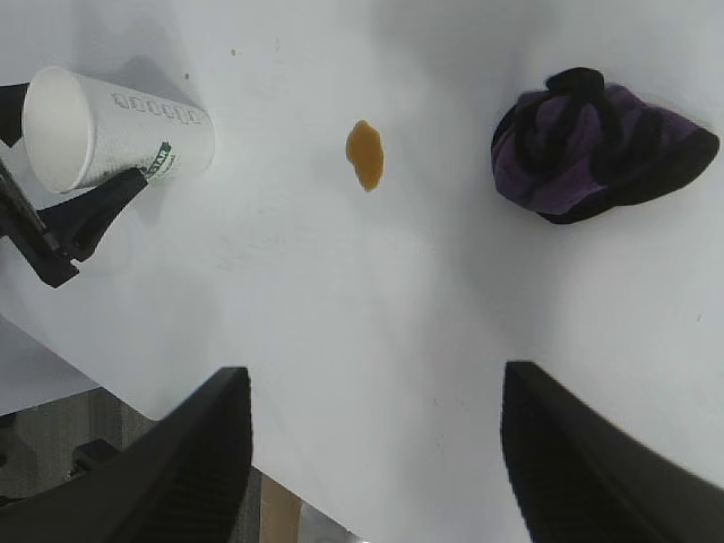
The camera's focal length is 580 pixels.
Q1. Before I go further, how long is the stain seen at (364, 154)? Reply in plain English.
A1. close to 4.5 cm

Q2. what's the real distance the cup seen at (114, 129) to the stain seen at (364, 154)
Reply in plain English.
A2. My estimate is 15.6 cm.

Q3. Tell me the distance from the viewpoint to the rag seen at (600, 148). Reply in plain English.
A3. I'd estimate 25.2 cm.

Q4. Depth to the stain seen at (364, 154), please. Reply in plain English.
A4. About 37.8 cm.

